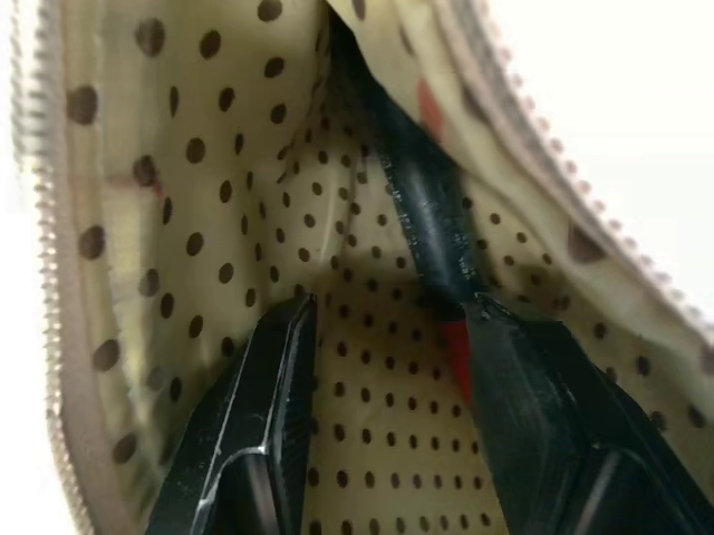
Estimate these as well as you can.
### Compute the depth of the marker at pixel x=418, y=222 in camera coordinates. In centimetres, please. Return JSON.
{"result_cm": 11.1}

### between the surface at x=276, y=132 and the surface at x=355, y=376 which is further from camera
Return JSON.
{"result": "surface at x=355, y=376"}

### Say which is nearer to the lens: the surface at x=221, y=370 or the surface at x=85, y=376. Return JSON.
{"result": "surface at x=85, y=376"}

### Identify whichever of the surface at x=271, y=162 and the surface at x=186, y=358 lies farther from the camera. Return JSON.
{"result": "surface at x=271, y=162"}

